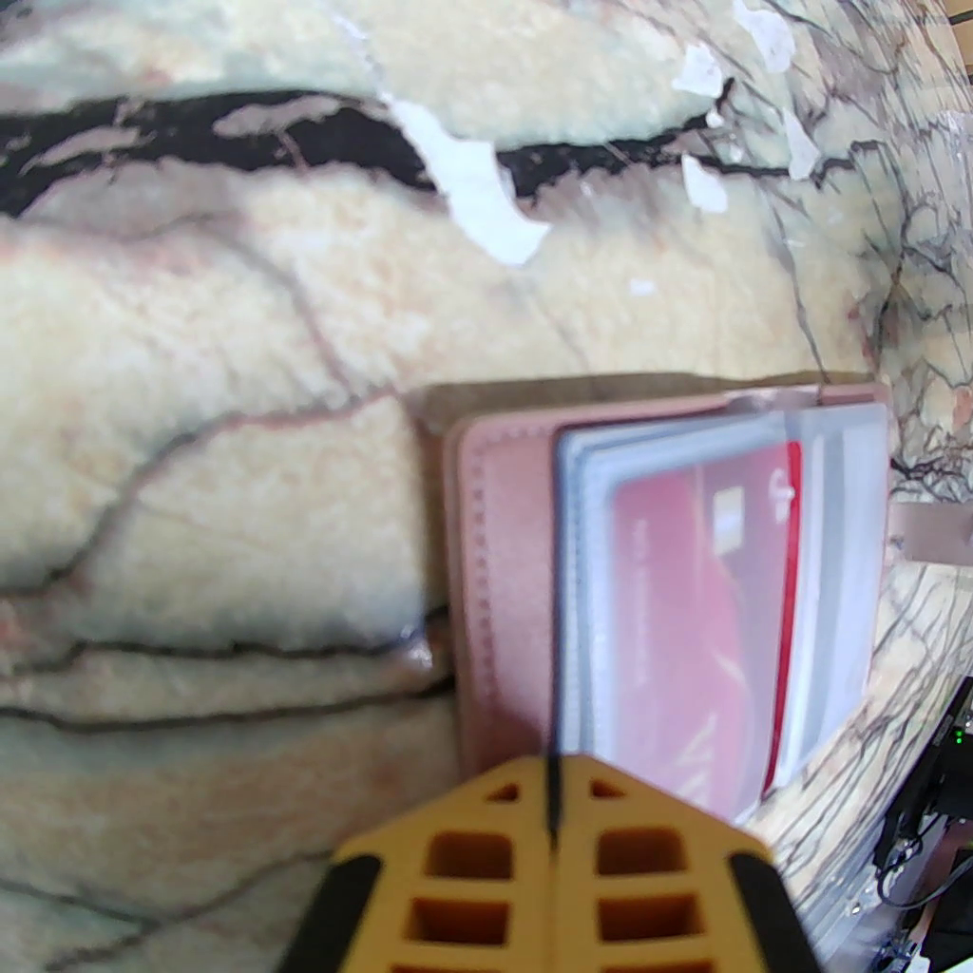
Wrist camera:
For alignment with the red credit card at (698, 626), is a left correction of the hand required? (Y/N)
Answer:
N
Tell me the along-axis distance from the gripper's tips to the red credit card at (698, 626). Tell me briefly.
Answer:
Around 1.8 cm to go.
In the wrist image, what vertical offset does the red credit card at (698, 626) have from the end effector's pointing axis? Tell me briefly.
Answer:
Around 1.1 cm up, I think.
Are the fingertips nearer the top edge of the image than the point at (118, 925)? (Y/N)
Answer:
Y.
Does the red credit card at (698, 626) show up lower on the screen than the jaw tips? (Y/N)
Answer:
N.
